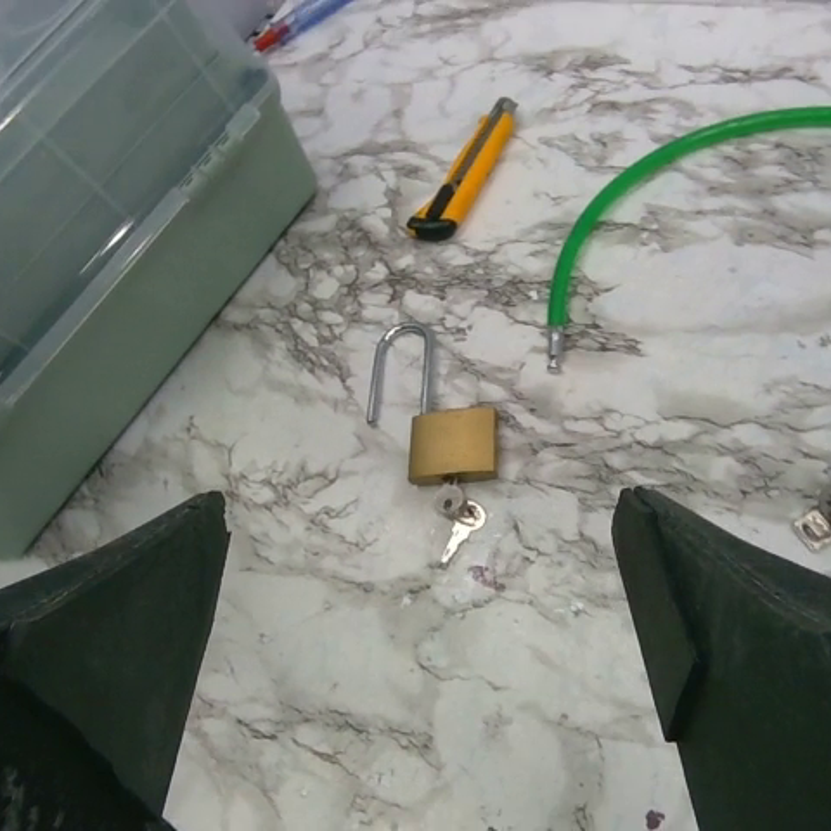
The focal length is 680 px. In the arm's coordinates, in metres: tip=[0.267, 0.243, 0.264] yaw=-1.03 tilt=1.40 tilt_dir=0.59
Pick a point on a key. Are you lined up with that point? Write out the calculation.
Key: at (471, 518)
Going straight down, the gripper lands at: (588, 681)
Error right in the image ~ -0.060 m
Error up in the image ~ 0.098 m
Image right, in the arm's axes = (cos(yaw), sin(yaw)) = (cos(-1.03), sin(-1.03)) = (0.515, -0.857)
Image up, in the arm's axes = (-sin(yaw), cos(yaw)) = (0.857, 0.515)
Move = error right * image right + error up * image up = -0.060 * (0.515, -0.857) + 0.098 * (0.857, 0.515) = (0.053, 0.102) m
Goal = tip + move = (0.267, 0.243) + (0.053, 0.102) = (0.320, 0.345) m
Length of the move = sqrt(0.053**2 + 0.102**2) = 0.115 m
Lined up (within 0.02 m)? 0.115 >= 0.02, so no
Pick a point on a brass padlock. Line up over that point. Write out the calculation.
Brass padlock: at (452, 445)
Going straight down, the gripper lands at: (588, 681)
Error right in the image ~ -0.066 m
Error up in the image ~ 0.140 m
Image right, in the arm's axes = (cos(yaw), sin(yaw)) = (cos(-1.03), sin(-1.03)) = (0.515, -0.857)
Image up, in the arm's axes = (-sin(yaw), cos(yaw)) = (0.857, 0.515)
Move = error right * image right + error up * image up = -0.066 * (0.515, -0.857) + 0.140 * (0.857, 0.515) = (0.086, 0.129) m
Goal = tip + move = (0.267, 0.243) + (0.086, 0.129) = (0.353, 0.372) m
Length of the move = sqrt(0.086**2 + 0.129**2) = 0.155 m
Lined up to begin with (within 0.02 m)? 0.155 >= 0.02, so no
